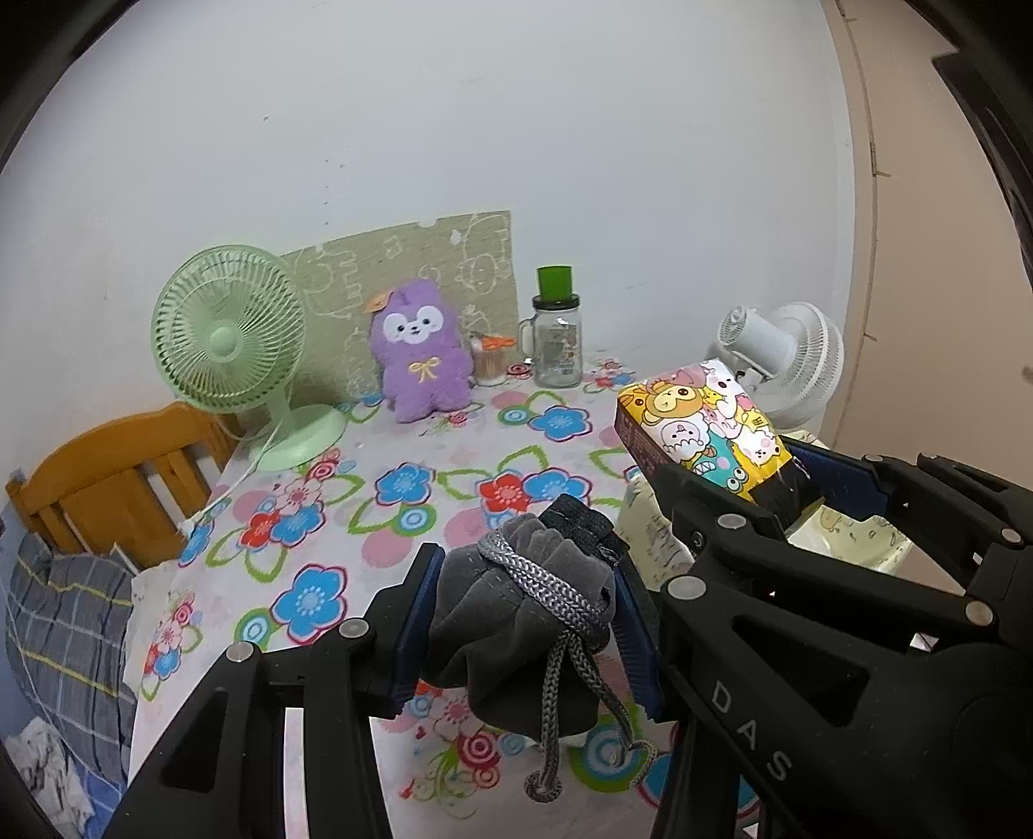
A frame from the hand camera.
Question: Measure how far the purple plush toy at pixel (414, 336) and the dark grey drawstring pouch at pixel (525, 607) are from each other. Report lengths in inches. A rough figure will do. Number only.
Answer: 21

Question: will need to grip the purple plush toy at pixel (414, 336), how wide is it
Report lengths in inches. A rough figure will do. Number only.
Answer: 5

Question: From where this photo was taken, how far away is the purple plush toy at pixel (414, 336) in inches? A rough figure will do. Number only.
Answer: 22

